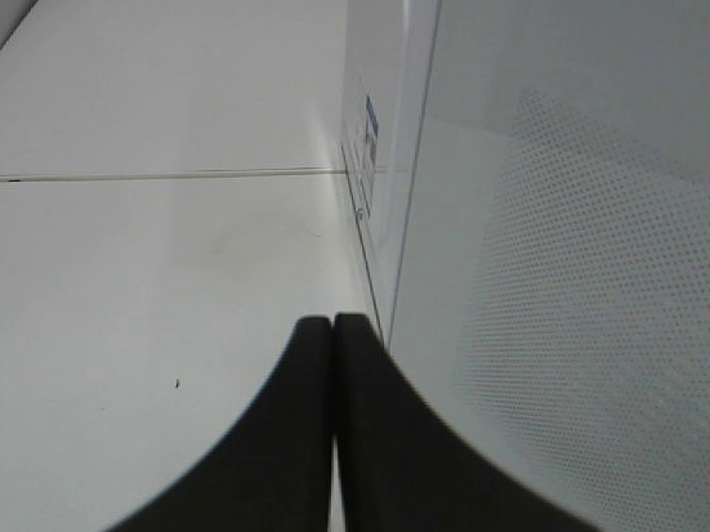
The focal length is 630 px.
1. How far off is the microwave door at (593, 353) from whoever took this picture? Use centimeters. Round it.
Maybe 23 centimeters.
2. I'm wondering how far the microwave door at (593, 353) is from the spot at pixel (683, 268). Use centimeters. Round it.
That's roughly 5 centimeters.
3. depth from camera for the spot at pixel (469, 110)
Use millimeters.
Somewhere near 237 millimeters.
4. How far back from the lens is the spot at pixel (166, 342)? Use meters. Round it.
0.40 meters from the camera.
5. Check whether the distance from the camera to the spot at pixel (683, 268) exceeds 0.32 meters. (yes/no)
No.
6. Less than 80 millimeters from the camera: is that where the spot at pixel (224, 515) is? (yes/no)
Yes.
